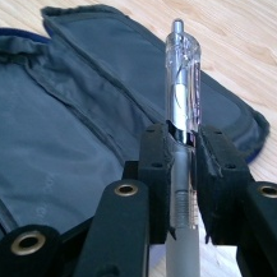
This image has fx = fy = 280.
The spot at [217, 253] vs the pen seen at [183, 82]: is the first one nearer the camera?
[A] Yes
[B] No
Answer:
[B] No
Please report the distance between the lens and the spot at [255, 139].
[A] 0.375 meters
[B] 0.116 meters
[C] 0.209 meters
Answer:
[C] 0.209 meters
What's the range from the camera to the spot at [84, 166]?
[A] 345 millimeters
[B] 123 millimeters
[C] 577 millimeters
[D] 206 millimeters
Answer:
[D] 206 millimeters
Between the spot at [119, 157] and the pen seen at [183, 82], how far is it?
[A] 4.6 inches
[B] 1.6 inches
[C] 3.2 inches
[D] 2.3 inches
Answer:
[A] 4.6 inches
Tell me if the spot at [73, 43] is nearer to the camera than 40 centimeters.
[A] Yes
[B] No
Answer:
[A] Yes
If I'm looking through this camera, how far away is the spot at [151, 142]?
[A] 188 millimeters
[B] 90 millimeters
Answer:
[B] 90 millimeters
